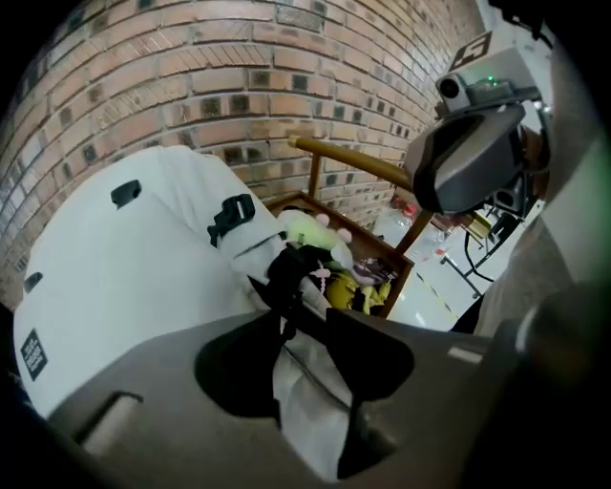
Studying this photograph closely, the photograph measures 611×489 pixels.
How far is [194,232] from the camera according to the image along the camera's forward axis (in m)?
0.095

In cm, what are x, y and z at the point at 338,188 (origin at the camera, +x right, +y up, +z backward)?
(14.0, 22.5, -57.0)

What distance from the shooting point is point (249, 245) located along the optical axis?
14.1cm

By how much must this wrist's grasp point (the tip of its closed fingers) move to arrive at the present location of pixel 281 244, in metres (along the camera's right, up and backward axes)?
(-0.034, 0.052, -0.044)

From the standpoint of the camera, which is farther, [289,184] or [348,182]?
[348,182]

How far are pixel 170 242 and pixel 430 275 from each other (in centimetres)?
107.5

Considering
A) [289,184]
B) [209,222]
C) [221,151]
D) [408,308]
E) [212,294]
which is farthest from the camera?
[408,308]

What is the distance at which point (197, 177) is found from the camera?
13.2 cm

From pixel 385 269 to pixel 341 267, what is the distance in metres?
0.092

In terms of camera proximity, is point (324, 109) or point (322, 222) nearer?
point (322, 222)

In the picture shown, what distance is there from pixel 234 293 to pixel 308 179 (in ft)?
1.506

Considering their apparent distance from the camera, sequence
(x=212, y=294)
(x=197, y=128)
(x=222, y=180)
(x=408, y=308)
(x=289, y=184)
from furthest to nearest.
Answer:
(x=408, y=308) > (x=289, y=184) > (x=197, y=128) > (x=222, y=180) > (x=212, y=294)

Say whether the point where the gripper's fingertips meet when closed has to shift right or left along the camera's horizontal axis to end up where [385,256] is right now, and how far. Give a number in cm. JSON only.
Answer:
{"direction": "right", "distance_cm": 13.5}

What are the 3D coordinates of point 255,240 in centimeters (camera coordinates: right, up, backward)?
(-5.1, 0.2, -14.5)

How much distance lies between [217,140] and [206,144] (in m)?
0.026

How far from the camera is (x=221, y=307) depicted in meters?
0.084

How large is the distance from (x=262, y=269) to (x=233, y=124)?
0.346 metres

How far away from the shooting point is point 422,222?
0.596 feet

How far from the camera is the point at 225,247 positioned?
13.9 cm

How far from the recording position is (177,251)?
80 mm

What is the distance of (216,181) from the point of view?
14.3cm

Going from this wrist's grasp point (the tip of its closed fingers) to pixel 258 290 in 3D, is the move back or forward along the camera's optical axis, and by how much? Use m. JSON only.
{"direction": "forward", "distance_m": 0.020}

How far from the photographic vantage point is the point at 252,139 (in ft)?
0.996

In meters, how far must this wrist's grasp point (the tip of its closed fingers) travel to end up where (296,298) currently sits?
0.023

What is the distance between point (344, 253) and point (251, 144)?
1.152 ft

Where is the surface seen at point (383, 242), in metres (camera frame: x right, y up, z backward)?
(0.145, 0.001, -0.247)

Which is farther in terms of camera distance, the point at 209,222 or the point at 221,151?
the point at 221,151
